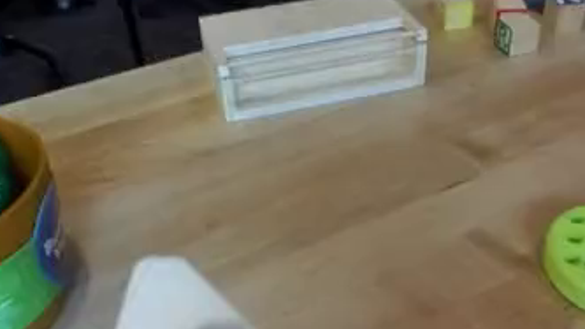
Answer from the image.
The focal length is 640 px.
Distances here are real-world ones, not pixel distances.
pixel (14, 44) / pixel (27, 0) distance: 65.2 centimetres
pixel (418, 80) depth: 57.8 centimetres
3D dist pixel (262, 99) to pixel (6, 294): 29.3 centimetres
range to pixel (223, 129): 54.4 centimetres
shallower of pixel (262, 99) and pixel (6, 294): Pixel (6, 294)
